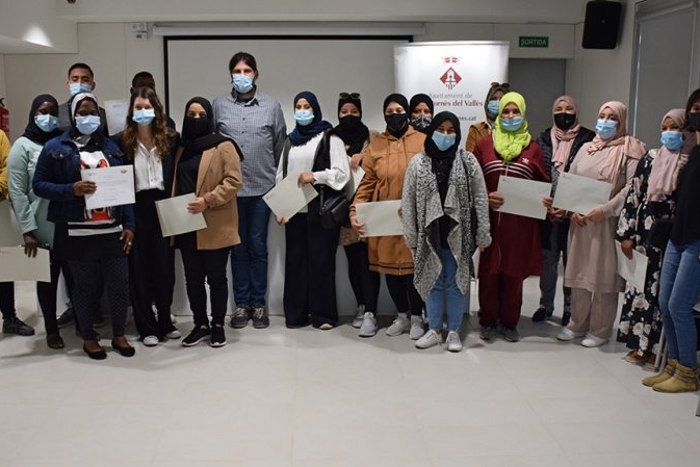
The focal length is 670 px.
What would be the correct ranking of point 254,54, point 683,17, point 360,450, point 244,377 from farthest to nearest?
point 254,54 → point 683,17 → point 244,377 → point 360,450

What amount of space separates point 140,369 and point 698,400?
2.96 meters

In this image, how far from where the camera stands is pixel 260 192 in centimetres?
449

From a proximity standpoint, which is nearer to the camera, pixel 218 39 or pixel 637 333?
pixel 637 333

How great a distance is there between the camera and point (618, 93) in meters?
6.17

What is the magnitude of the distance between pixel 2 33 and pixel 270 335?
3378mm

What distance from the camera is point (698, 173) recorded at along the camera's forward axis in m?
3.29

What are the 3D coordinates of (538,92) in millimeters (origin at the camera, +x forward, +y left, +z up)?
(7410, -2085, 1568)

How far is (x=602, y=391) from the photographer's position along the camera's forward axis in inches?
141

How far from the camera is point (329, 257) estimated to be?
4.51m

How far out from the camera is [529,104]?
742cm

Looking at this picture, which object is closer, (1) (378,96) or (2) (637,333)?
(2) (637,333)

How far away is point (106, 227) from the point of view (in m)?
3.77

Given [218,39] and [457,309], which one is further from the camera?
[218,39]

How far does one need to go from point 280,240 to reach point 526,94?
4.00 meters

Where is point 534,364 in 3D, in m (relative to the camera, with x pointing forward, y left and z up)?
(3.98, -1.09, -0.77)

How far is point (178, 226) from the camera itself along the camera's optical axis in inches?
156

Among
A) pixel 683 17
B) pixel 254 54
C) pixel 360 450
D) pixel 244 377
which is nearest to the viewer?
pixel 360 450

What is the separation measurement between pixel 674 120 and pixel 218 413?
2.78 metres

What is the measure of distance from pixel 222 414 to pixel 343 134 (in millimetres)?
1997

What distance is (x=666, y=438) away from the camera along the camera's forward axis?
307cm

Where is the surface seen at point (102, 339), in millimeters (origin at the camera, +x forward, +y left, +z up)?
(4365, 1620, -694)

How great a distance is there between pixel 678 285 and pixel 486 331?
1.30m
